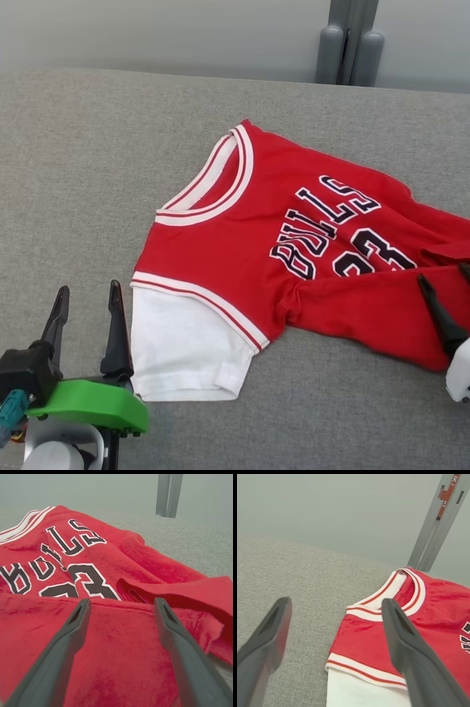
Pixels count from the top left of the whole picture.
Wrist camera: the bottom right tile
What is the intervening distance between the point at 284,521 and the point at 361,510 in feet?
0.830

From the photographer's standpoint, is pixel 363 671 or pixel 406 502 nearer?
pixel 363 671

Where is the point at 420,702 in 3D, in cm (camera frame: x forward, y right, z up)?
(6.7, 1.9, -3.3)

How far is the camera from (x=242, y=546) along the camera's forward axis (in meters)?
0.385

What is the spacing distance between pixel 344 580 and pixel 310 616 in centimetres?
10.6

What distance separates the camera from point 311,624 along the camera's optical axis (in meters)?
0.254

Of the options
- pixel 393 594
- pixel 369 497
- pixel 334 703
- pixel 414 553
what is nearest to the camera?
pixel 334 703

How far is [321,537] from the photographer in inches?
29.32

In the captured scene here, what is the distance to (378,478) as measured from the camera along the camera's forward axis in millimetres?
645

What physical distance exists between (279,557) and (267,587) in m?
0.098

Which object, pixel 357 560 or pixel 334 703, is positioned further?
pixel 357 560

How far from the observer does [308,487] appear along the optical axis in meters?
0.666

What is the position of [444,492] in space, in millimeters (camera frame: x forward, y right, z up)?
(656, 252, 276)

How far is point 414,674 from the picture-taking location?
73mm

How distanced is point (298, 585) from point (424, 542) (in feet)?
1.768

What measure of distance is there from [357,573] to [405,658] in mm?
309

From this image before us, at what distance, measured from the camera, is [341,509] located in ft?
2.278

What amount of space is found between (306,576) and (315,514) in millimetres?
436

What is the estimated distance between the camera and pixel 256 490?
67.4 centimetres

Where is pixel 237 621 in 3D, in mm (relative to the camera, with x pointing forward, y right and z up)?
(234, -127, -34)

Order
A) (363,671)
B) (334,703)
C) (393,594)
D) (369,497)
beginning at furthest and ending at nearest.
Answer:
1. (369,497)
2. (393,594)
3. (363,671)
4. (334,703)

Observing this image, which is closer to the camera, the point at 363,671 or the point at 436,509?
the point at 363,671

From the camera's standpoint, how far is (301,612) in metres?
0.267
